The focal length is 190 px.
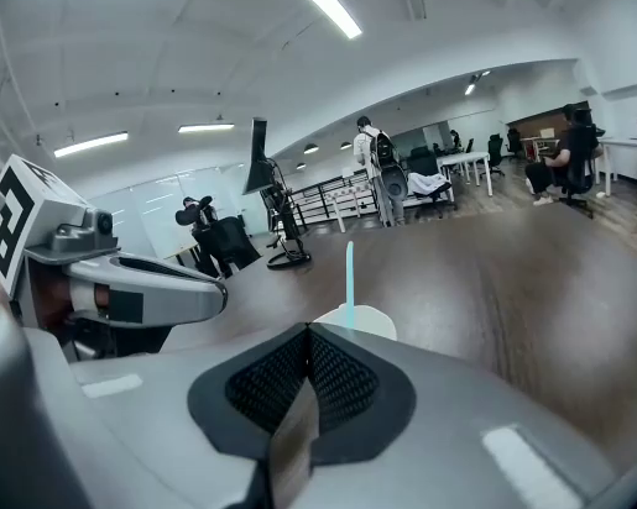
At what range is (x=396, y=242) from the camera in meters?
0.54

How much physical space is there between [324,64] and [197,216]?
372.5cm

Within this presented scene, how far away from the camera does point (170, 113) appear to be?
2.54 metres

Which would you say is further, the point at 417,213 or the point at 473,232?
the point at 417,213

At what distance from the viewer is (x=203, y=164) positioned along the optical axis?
3847 millimetres

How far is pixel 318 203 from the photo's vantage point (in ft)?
14.08

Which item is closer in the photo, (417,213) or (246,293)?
(246,293)

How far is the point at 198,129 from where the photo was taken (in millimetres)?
2643

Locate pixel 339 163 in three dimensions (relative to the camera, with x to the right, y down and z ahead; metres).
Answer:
(0.581, -2.441, 4.671)

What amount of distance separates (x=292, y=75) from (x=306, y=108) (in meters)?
0.78

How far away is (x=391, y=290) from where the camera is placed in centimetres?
35.6

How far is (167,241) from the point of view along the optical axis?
10.791ft

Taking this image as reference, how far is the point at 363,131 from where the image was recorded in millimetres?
2101

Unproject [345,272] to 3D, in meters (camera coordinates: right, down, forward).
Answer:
(0.071, 0.047, 0.486)

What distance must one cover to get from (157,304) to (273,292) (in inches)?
16.76

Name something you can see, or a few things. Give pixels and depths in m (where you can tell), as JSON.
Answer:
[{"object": "straw", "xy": [349, 276]}, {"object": "cup", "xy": [361, 321], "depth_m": 0.198}]

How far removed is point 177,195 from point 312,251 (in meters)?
4.39

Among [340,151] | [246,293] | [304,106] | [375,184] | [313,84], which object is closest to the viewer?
[246,293]
